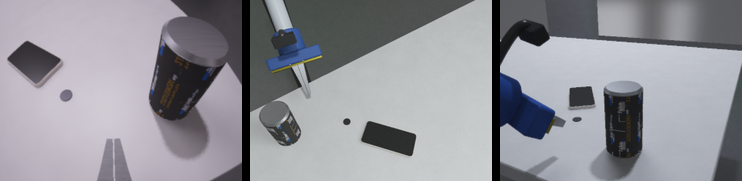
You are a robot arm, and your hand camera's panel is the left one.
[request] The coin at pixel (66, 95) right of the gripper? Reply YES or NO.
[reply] NO
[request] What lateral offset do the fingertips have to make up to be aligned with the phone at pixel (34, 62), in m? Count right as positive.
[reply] -0.147
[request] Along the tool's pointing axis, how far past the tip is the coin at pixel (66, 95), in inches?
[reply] 4.2
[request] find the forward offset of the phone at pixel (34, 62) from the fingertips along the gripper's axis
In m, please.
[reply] 0.164
